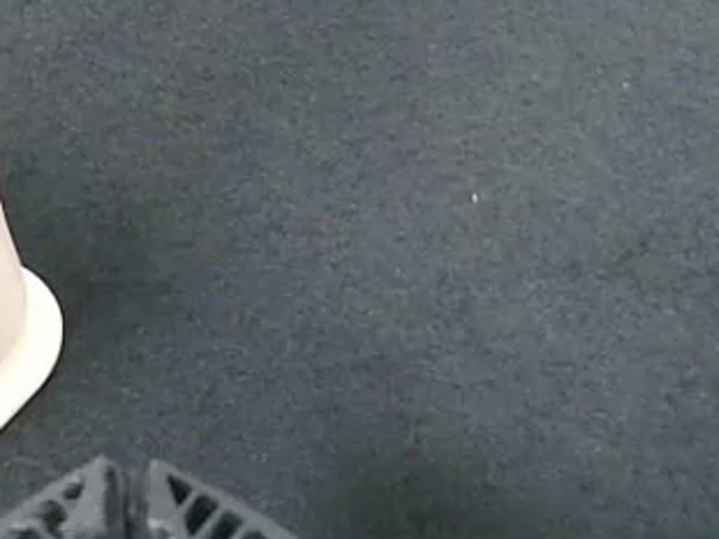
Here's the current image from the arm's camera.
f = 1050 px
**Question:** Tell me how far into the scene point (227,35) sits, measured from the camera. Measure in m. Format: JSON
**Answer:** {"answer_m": 0.235}

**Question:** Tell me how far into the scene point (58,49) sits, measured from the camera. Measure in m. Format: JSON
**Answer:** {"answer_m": 0.230}

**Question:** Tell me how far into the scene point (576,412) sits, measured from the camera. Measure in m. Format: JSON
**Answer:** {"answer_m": 0.189}

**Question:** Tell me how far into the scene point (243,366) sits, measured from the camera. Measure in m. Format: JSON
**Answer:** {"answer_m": 0.189}

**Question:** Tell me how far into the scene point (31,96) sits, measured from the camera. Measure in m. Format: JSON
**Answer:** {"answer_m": 0.222}

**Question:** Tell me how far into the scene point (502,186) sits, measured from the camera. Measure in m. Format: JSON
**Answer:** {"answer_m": 0.216}

